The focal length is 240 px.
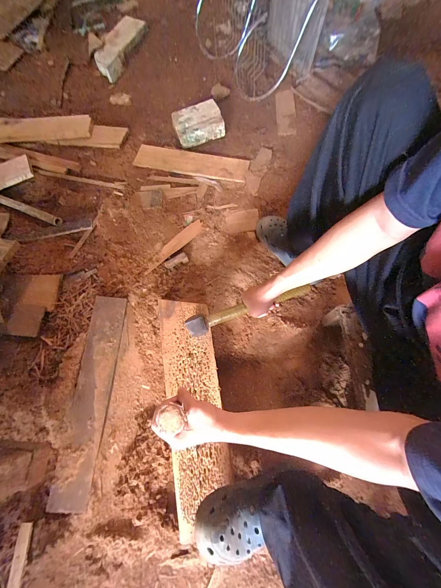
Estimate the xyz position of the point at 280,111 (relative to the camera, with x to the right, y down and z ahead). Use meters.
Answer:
(0.236, -0.722, 0.937)

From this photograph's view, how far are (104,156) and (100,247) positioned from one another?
393mm

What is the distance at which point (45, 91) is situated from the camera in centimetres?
104.6

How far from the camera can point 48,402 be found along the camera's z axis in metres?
0.574

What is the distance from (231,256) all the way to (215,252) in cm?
5.1

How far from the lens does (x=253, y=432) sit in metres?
0.327

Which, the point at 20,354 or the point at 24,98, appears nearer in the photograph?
the point at 20,354

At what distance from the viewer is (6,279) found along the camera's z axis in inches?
27.26

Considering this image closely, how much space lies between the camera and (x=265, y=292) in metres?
0.498

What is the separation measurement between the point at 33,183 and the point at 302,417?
42.97 inches

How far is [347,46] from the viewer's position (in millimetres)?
1094

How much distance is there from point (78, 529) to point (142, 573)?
0.528 ft

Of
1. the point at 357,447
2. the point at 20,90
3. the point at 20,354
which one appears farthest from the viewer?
the point at 20,90

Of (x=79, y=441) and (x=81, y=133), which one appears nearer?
(x=79, y=441)

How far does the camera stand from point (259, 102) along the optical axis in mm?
956

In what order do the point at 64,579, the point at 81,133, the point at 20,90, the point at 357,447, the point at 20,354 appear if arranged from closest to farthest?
the point at 357,447 → the point at 64,579 → the point at 20,354 → the point at 81,133 → the point at 20,90

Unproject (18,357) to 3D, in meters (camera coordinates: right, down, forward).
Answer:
(-0.552, 0.173, 0.648)

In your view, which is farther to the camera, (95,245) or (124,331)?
(95,245)

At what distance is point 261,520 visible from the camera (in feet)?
1.365

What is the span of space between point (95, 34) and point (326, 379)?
1719 mm

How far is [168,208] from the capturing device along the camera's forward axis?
80.8 cm

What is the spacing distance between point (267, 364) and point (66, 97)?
1370mm

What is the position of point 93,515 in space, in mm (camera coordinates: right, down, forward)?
(-273, 475, 509)
